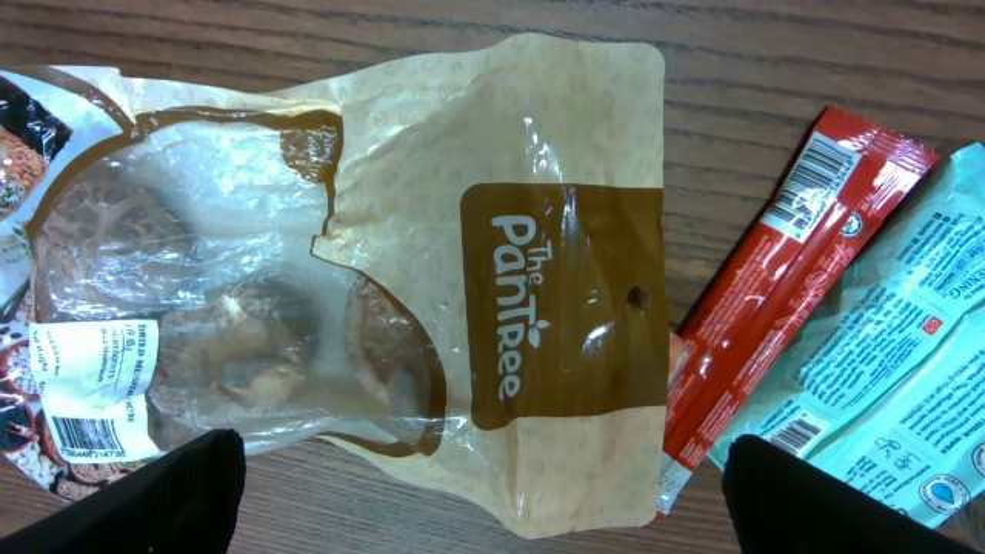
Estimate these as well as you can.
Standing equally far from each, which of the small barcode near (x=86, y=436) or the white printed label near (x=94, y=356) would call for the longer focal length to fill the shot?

the small barcode

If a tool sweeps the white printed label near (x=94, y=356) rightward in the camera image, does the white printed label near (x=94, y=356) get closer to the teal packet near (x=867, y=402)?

yes

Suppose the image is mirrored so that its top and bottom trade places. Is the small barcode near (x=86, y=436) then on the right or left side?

left

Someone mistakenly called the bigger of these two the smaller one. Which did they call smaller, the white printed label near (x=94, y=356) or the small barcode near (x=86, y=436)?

the white printed label

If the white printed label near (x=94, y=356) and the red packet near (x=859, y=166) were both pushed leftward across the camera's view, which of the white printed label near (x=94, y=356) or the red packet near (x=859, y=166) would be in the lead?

the white printed label

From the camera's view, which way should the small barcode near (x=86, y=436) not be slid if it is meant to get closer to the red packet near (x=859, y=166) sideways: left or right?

left

